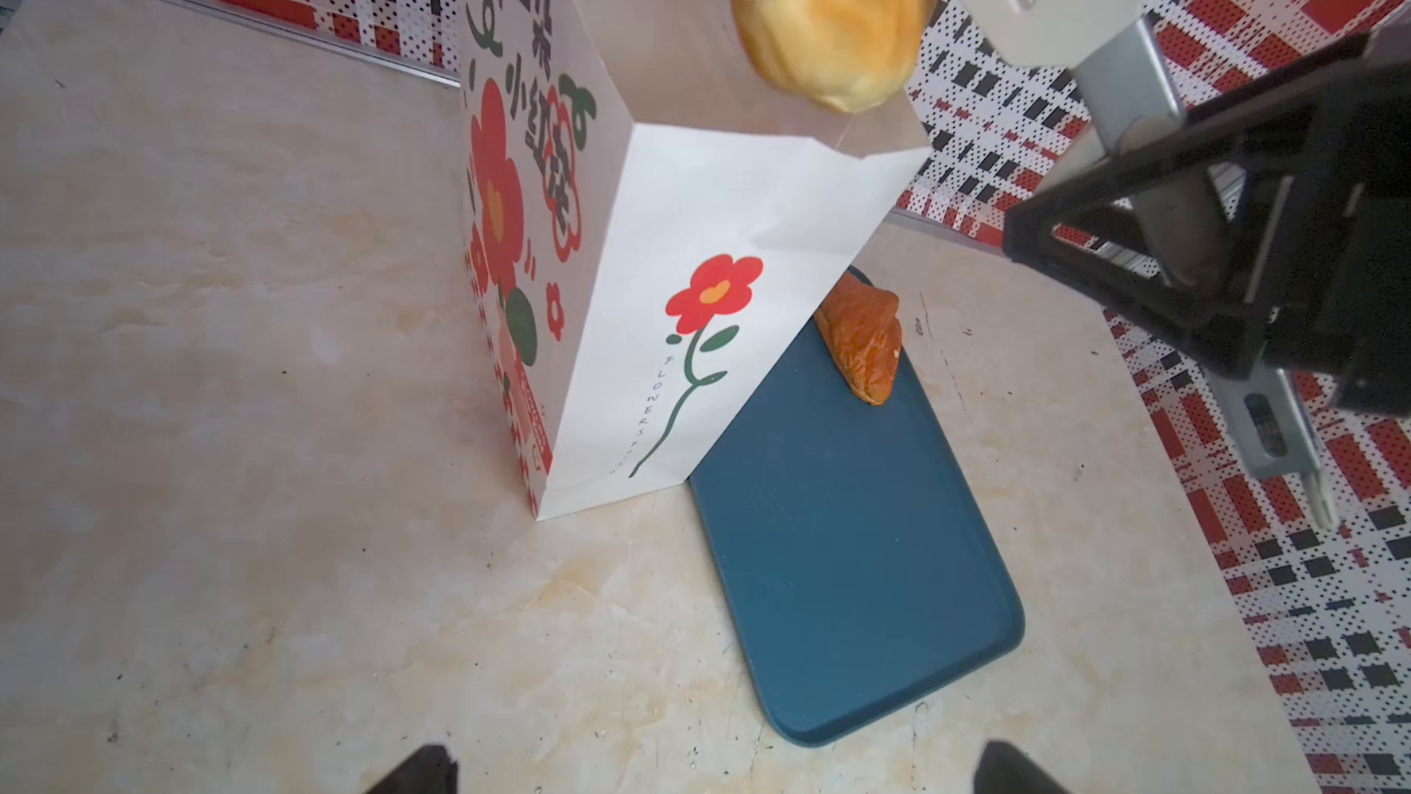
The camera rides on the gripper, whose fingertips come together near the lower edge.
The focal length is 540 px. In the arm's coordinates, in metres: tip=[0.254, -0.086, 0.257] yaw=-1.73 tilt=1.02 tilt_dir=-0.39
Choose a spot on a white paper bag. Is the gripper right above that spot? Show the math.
White paper bag: pixel (680, 202)
Spot straight below the gripper: (550, 788)
Error right in the picture ≈ -0.011 m, after correcting for the viewing angle (in raw pixels, the point is right of the landing spot)
Error up in the picture ≈ 0.137 m
Picture right, in the arm's axes = (cos(yaw), sin(yaw)) = (cos(-1.73), sin(-1.73)) = (-0.159, -0.987)
Picture up, in the arm's axes = (-sin(yaw), cos(yaw)) = (0.987, -0.159)
Move = error right · picture right + error up · picture up = -0.011 · (-0.159, -0.987) + 0.137 · (0.987, -0.159) = (0.137, -0.011) m
Target = tip + move = (0.254, -0.086) + (0.137, -0.011) = (0.391, -0.097) m
Distance to move = √(0.137² + (-0.011)²) = 0.137 m
Lined up (within 0.02 m)? 0.137 ≥ 0.02, so no
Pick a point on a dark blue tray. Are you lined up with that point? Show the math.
Dark blue tray: pixel (870, 593)
Spot straight below the gripper: (550, 788)
Error right in the picture ≈ 0.226 m
Error up in the picture ≈ 0.124 m
Picture right, in the arm's axes = (cos(yaw), sin(yaw)) = (cos(-1.73), sin(-1.73)) = (-0.159, -0.987)
Picture up, in the arm's axes = (-sin(yaw), cos(yaw)) = (0.987, -0.159)
Move = error right · picture right + error up · picture up = 0.226 · (-0.159, -0.987) + 0.124 · (0.987, -0.159) = (0.086, -0.243) m
Target = tip + move = (0.254, -0.086) + (0.086, -0.243) = (0.340, -0.329) m
Distance to move = √(0.086² + (-0.243)²) = 0.258 m
Lined up (within 0.02 m)? 0.258 ≥ 0.02, so no
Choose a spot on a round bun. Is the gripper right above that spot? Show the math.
Round bun: pixel (833, 49)
Spot straight below the gripper: (550, 788)
Error right in the picture ≈ 0.017 m
Error up in the picture ≈ 0.155 m
Picture right, in the arm's axes = (cos(yaw), sin(yaw)) = (cos(-1.73), sin(-1.73)) = (-0.159, -0.987)
Picture up, in the arm's axes = (-sin(yaw), cos(yaw)) = (0.987, -0.159)
Move = error right · picture right + error up · picture up = 0.017 · (-0.159, -0.987) + 0.155 · (0.987, -0.159) = (0.150, -0.041) m
Target = tip + move = (0.254, -0.086) + (0.150, -0.041) = (0.404, -0.127) m
Distance to move = √(0.150² + (-0.041)²) = 0.156 m
Lined up (within 0.02 m)? 0.156 ≥ 0.02, so no
